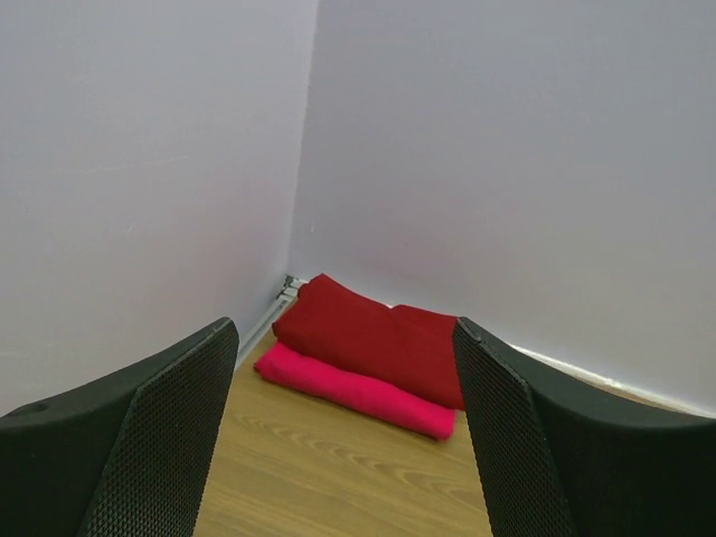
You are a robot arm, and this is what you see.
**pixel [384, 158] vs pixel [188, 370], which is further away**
pixel [384, 158]

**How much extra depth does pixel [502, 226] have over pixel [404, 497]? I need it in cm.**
21.2

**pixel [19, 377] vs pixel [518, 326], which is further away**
pixel [518, 326]

